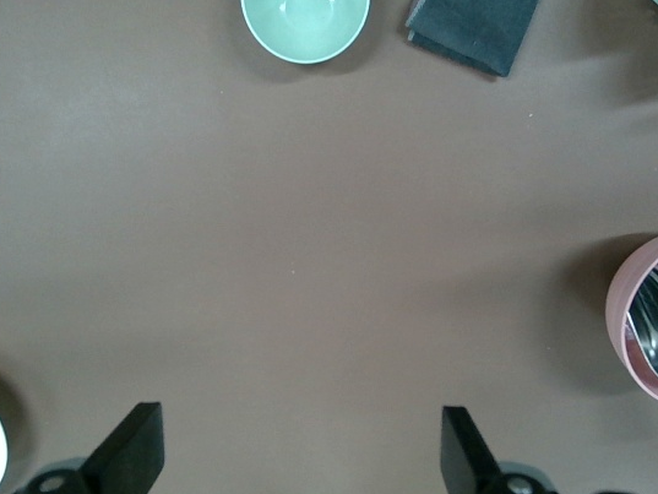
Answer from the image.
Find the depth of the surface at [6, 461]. 59.4 cm.
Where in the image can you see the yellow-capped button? Not in this picture.
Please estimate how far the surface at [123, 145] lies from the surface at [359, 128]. 26.1 cm.
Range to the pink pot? 47.4 cm.
